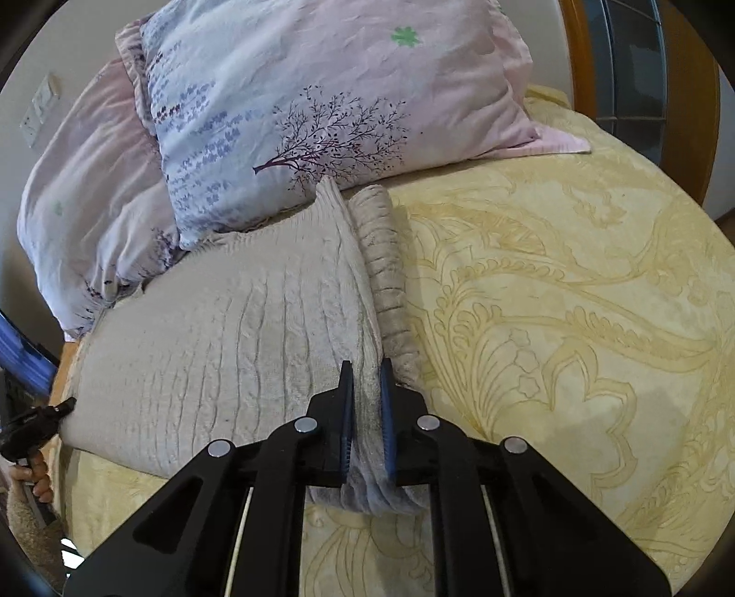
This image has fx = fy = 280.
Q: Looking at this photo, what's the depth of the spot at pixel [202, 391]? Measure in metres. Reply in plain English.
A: Depth: 0.137 meters.
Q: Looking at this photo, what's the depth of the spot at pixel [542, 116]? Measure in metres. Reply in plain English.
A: Depth: 0.251 meters.
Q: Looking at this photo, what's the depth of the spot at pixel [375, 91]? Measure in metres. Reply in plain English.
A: Depth: 0.178 meters.
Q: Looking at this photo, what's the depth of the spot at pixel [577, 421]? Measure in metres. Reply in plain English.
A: Depth: 0.088 meters.
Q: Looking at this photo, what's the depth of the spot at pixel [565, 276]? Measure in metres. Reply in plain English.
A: Depth: 0.133 meters.
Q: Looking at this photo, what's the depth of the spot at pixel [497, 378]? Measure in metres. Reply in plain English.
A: Depth: 0.115 meters.
